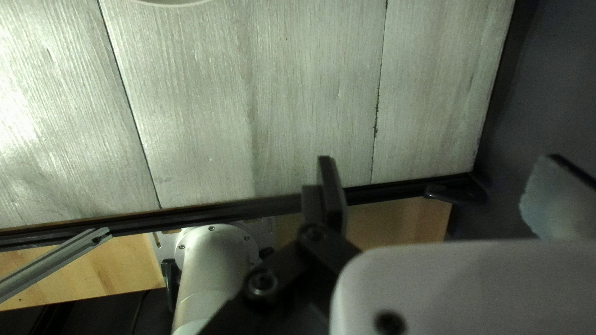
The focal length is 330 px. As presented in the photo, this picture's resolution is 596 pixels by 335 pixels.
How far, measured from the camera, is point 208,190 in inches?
18.45

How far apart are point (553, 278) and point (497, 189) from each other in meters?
0.46

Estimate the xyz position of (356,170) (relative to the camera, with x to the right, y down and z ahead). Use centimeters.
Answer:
(9.1, 0.6, 48.6)

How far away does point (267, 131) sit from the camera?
1.428ft

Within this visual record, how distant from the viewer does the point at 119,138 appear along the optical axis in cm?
41.2

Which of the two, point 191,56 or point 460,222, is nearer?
point 191,56

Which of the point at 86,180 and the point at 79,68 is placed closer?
the point at 79,68

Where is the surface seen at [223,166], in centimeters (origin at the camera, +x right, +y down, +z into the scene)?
(-9.6, 0.1, 45.2)

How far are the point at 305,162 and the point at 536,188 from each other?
1.106 ft

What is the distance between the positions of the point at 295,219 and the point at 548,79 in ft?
1.20

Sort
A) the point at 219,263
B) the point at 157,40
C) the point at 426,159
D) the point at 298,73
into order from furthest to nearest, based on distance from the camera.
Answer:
the point at 426,159 > the point at 219,263 > the point at 298,73 > the point at 157,40

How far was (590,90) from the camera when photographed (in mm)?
335

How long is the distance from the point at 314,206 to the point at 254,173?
1.133 feet

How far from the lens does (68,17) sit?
0.34 meters

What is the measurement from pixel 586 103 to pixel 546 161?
287 mm

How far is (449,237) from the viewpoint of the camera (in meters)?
0.59

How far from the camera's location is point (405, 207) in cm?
54.1

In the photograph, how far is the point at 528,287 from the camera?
0.07 meters

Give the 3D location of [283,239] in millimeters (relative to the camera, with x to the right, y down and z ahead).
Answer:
(-16, 118, 533)

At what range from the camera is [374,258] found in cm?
8.0

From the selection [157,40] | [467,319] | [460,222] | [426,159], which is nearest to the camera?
[467,319]

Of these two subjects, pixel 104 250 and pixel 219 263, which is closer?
pixel 219 263

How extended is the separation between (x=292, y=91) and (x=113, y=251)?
364 millimetres
